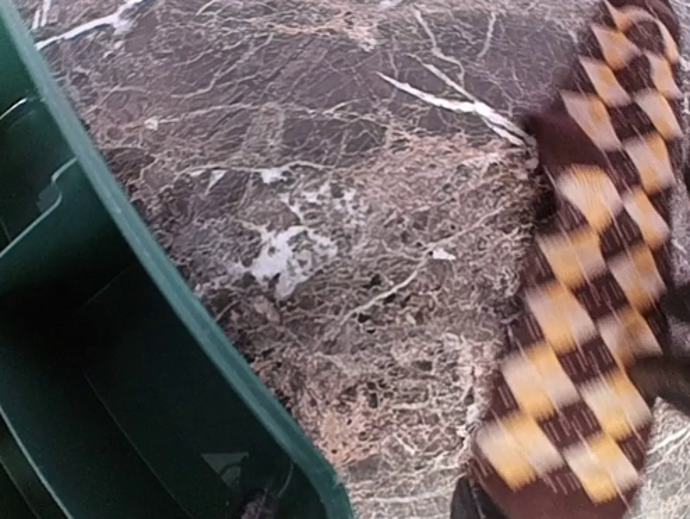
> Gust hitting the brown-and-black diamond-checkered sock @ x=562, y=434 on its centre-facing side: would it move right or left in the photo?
right
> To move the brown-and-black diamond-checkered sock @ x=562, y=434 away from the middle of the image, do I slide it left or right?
right
